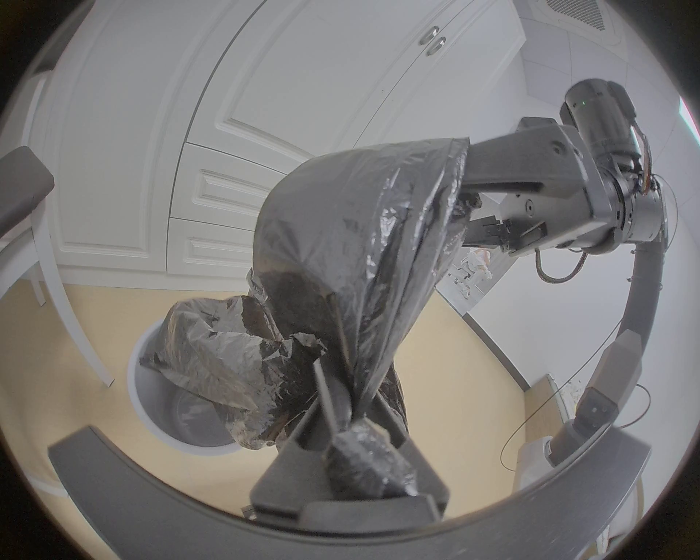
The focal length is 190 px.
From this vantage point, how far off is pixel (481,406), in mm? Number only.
848
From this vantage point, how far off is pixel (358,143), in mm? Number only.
473
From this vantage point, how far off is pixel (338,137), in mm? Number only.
435
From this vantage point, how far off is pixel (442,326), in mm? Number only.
1433
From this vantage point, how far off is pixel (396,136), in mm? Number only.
507
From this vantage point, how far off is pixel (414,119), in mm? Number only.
481
